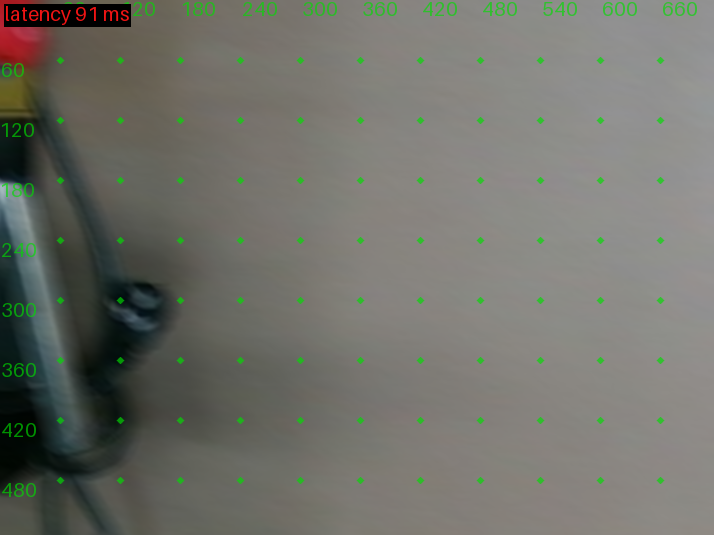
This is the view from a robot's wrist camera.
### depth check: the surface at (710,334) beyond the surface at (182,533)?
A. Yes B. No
B

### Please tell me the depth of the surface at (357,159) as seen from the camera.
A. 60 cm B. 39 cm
A

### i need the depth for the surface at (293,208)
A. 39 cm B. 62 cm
B

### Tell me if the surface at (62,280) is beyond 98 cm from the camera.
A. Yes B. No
B

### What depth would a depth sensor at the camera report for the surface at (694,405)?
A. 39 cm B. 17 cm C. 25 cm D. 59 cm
D

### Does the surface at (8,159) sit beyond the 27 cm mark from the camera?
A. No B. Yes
B

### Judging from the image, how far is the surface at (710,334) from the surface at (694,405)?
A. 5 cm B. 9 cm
A

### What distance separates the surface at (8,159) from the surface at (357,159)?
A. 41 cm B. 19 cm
B

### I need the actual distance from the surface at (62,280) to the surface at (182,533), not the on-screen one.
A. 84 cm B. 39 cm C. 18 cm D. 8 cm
C

